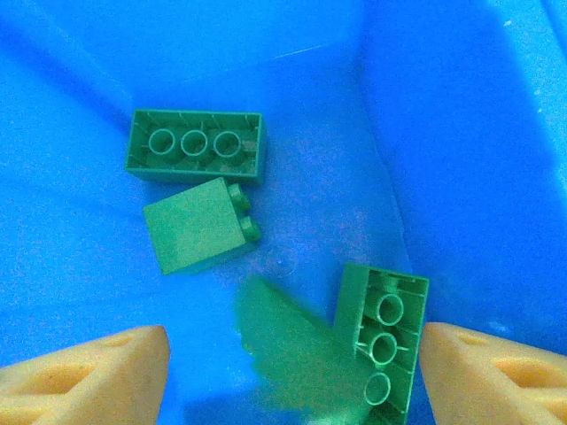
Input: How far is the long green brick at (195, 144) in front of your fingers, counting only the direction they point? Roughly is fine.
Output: 4in ahead.
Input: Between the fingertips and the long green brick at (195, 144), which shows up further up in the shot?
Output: In the shot, the long green brick at (195, 144) appears further up.
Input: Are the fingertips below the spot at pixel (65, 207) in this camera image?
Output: Yes.
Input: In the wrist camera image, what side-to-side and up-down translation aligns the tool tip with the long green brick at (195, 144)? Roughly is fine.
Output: 2in to the left and 1in up should do it.
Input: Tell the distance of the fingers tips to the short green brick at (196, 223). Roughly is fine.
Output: Something like 3in.
